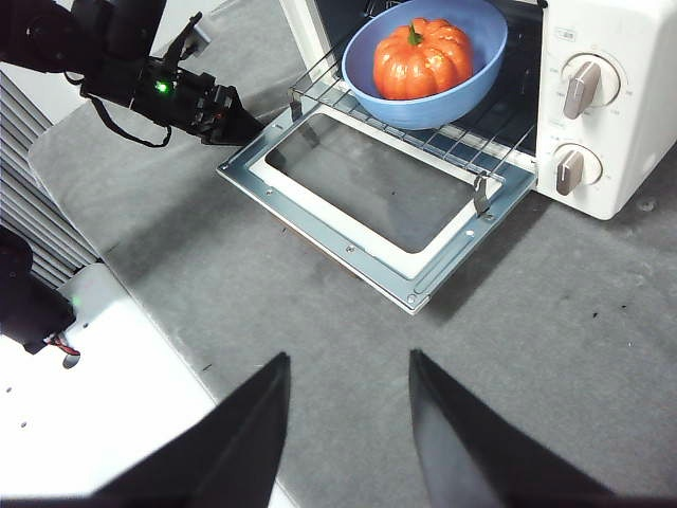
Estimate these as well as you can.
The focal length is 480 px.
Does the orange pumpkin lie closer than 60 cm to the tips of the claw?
yes
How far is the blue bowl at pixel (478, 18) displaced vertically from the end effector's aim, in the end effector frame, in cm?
up by 10.9
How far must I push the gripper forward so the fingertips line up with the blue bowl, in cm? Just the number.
33.3
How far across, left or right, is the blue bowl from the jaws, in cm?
right by 10.8
